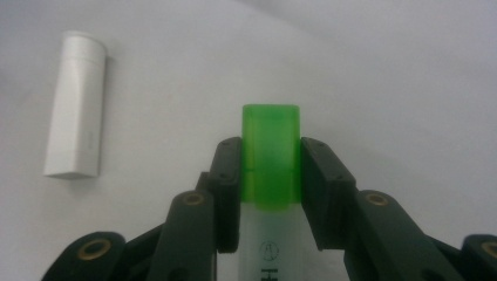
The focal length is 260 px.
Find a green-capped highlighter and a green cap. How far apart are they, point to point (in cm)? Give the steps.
Green-capped highlighter: at (271, 210), depth ≈ 8.5 cm
Green cap: at (271, 121), depth ≈ 8.7 cm
Difference in the image plane ≈ 3.0 cm
Depth difference = 8.7 − 8.5 = 0.2 cm
Total distance = √(difference in the image plane² + depth difference²) = √(3.0² + 0.2²) = 3.0 cm
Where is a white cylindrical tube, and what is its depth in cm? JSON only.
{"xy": [73, 149], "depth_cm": 13.5}
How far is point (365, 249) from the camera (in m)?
0.061
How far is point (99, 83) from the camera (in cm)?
15.9
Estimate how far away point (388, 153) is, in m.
0.134
